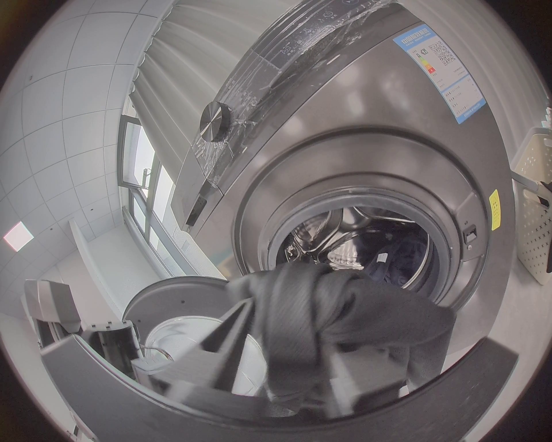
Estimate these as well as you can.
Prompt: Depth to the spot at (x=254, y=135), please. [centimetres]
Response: approx. 17.2 centimetres

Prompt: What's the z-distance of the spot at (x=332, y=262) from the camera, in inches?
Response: approx. 22.6 inches

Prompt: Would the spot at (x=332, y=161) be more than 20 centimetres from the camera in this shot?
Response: no

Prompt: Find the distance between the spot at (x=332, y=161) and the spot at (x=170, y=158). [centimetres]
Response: approx. 133.0 centimetres

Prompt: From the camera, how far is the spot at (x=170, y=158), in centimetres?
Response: approx. 100.7 centimetres

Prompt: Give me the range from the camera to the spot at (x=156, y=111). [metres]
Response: approx. 0.868 metres

